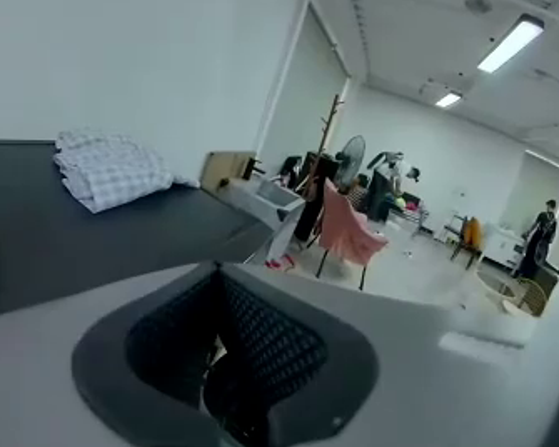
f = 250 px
> how far past the surface at (376, 282) is the surface at (416, 271), depth-wise
Around 68.6 cm.
> Quick one: depth of the surface at (94, 35)?
Around 49.2 cm.
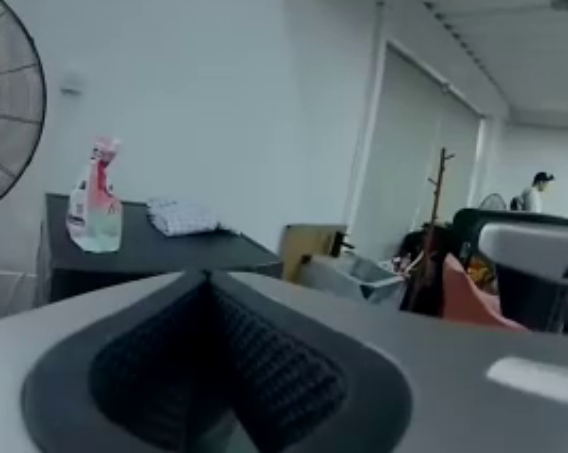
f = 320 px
> Quick one: depth of the black box at (135, 260)?
Around 64.8 cm.
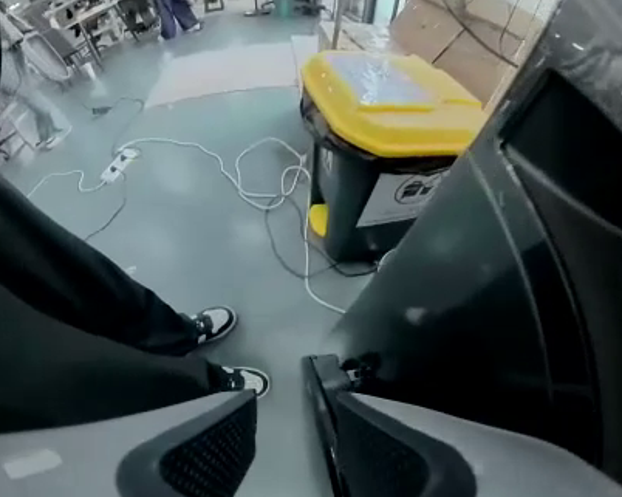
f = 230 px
> Quick one: depth of the surface at (232, 174)?
Around 100.1 cm.
